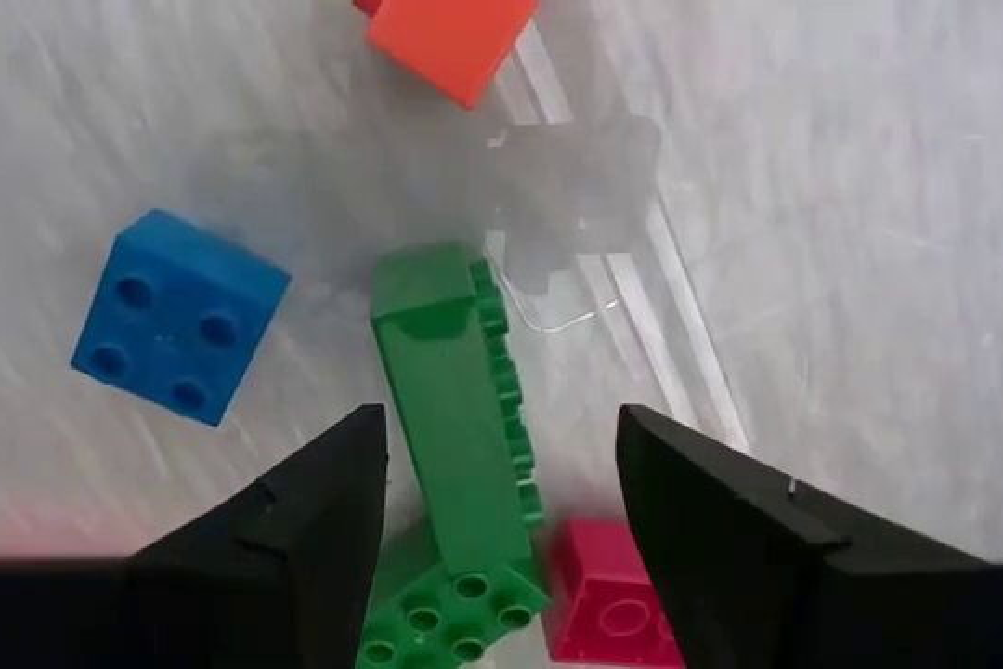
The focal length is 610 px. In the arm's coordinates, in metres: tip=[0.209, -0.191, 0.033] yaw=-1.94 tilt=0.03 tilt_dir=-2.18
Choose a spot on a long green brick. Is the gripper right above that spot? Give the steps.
Long green brick: at (455, 446)
Where the gripper would land: (490, 416)
Error right in the picture ≈ -0.007 m
Error up in the picture ≈ -0.008 m
Picture right, in the arm's axes = (cos(yaw), sin(yaw)) = (cos(-1.94), sin(-1.94)) = (-0.361, -0.933)
Picture up, in the arm's axes = (-sin(yaw), cos(yaw)) = (0.933, -0.361)
Move = error right × picture right + error up × picture up = -0.007 × (-0.361, -0.933) + (-0.008) × (0.933, -0.361) = (-0.005, 0.009) m
New position = tip + move = (0.209, -0.191) + (-0.005, 0.009) = (0.204, -0.182) m
Distance to move = √((-0.005)² + 0.009²) = 0.010 m
Lined up (within 0.02 m)? 0.010 < 0.02, so yes
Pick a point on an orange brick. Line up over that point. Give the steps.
Orange brick: at (452, 43)
Where the gripper would land: (490, 416)
Error right in the picture ≈ -0.009 m
Error up in the picture ≈ 0.064 m
Picture right, in the arm's axes = (cos(yaw), sin(yaw)) = (cos(-1.94), sin(-1.94)) = (-0.361, -0.933)
Picture up, in the arm's axes = (-sin(yaw), cos(yaw)) = (0.933, -0.361)
Move = error right × picture right + error up × picture up = -0.009 × (-0.361, -0.933) + 0.064 × (0.933, -0.361) = (0.063, -0.015) m
New position = tip + move = (0.209, -0.191) + (0.063, -0.015) = (0.272, -0.206) m
Distance to move = √(0.063² + (-0.015)²) = 0.065 m
Lined up to begin with (within 0.02 m)? 0.065 ≥ 0.02, so no
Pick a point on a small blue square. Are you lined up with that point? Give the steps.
Small blue square: at (181, 318)
Where the gripper would land: (490, 416)
Error right in the picture ≈ -0.061 m
Error up in the picture ≈ 0.016 m
Picture right, in the arm's axes = (cos(yaw), sin(yaw)) = (cos(-1.94), sin(-1.94)) = (-0.361, -0.933)
Picture up, in the arm's axes = (-sin(yaw), cos(yaw)) = (0.933, -0.361)
Move = error right × picture right + error up × picture up = -0.061 × (-0.361, -0.933) + 0.016 × (0.933, -0.361) = (0.037, 0.051) m
New position = tip + move = (0.209, -0.191) + (0.037, 0.051) = (0.246, -0.140) m
Distance to move = √(0.037² + 0.051²) = 0.063 m
Lined up (within 0.02 m)? 0.063 ≥ 0.02, so no
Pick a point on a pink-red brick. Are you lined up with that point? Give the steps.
Pink-red brick: at (604, 595)
Where the gripper would land: (490, 416)
Error right in the picture ≈ 0.032 m
Error up in the picture ≈ -0.060 m
Picture right, in the arm's axes = (cos(yaw), sin(yaw)) = (cos(-1.94), sin(-1.94)) = (-0.361, -0.933)
Picture up, in the arm's axes = (-sin(yaw), cos(yaw)) = (0.933, -0.361)
Move = error right × picture right + error up × picture up = 0.032 × (-0.361, -0.933) + (-0.060) × (0.933, -0.361) = (-0.068, -0.008) m
New position = tip + move = (0.209, -0.191) + (-0.068, -0.008) = (0.141, -0.199) m
Distance to move = √((-0.068)² + (-0.008)²) = 0.068 m
Lined up (within 0.02 m)? 0.068 ≥ 0.02, so no
